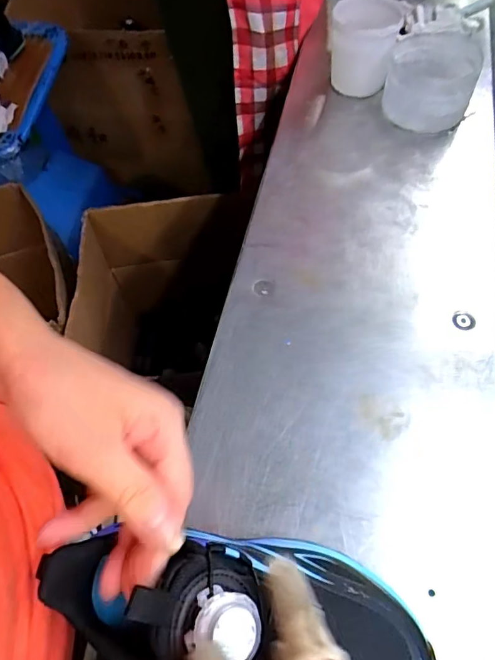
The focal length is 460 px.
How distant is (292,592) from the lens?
204 mm

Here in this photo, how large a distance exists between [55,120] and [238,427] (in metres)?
1.159

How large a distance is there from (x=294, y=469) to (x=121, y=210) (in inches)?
23.17

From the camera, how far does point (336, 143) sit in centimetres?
51.3

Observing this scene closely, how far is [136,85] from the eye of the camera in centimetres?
106.8

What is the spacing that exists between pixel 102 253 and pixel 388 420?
0.674 meters

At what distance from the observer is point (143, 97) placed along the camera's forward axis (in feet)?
3.596

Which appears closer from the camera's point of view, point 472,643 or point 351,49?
point 472,643

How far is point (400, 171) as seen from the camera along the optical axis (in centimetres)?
48.5

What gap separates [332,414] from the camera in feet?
1.181

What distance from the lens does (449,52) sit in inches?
19.87

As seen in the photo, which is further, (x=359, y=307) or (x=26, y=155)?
(x=26, y=155)

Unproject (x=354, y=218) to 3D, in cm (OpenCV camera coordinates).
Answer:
(10.5, -11.0, 45.3)

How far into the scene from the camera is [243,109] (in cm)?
65.6

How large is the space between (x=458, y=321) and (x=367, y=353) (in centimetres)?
8.6

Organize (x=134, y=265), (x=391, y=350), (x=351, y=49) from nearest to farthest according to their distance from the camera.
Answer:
(x=391, y=350) < (x=351, y=49) < (x=134, y=265)

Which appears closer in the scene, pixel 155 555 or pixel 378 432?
pixel 155 555

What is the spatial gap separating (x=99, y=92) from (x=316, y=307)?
39.43 inches

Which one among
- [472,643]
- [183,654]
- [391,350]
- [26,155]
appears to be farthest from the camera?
[26,155]

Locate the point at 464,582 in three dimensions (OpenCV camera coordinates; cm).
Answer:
(14.3, 16.5, 30.6)

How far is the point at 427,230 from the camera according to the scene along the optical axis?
17.67 inches

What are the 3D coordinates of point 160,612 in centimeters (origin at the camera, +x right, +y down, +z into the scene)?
(-3.9, 12.6, 20.9)

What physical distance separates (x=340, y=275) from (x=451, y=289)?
0.327 ft
